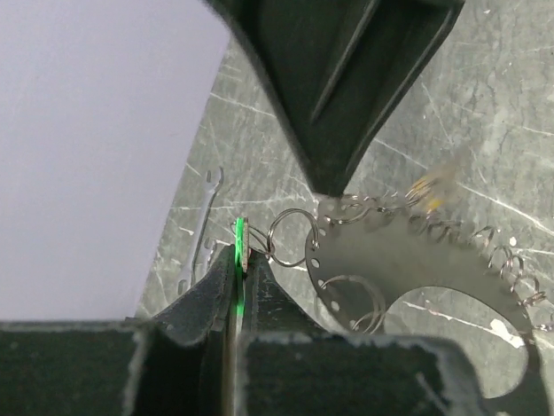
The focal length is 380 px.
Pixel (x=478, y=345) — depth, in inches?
Around 13.9 in
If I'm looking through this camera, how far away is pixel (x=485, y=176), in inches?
Around 15.4 in
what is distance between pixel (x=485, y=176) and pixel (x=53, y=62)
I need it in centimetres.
Around 60.9 cm
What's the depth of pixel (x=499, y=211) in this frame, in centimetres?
Around 37.4 cm
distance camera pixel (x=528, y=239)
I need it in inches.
Around 13.9 in
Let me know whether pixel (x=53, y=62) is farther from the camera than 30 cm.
Yes
